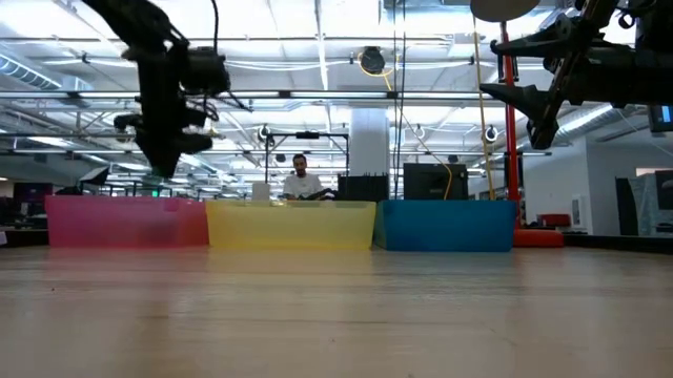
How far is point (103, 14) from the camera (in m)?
0.50
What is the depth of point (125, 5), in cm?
48.9
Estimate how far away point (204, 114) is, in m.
0.62
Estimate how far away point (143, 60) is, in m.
0.50
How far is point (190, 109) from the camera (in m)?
0.59
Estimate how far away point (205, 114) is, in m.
0.62
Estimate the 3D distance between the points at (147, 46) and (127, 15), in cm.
5.3
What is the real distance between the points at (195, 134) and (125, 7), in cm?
19.7
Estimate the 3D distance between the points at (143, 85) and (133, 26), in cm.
8.2
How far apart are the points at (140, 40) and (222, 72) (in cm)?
12.4
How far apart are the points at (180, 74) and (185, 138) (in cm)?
11.8
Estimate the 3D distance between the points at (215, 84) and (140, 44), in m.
0.12
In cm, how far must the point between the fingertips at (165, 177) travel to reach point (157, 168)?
2.3
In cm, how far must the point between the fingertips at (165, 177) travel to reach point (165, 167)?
3.8
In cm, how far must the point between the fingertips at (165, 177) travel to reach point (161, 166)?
3.8
